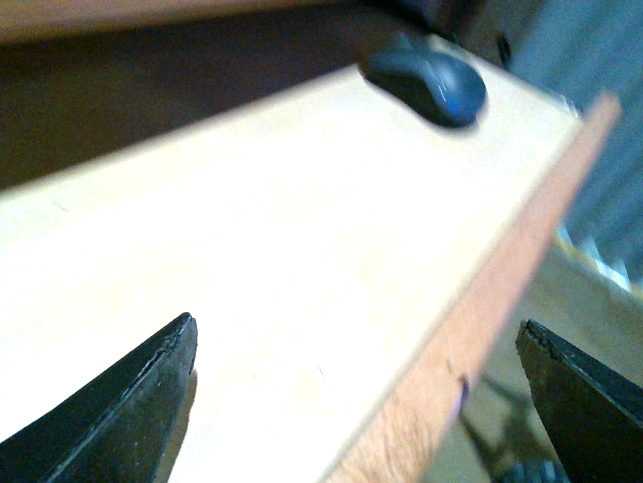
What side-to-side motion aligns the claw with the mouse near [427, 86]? Looks like 6.9 cm right.
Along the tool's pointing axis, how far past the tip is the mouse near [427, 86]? About 23.1 cm, forward only.
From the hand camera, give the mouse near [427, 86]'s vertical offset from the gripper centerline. Estimate: 2.6 cm up.
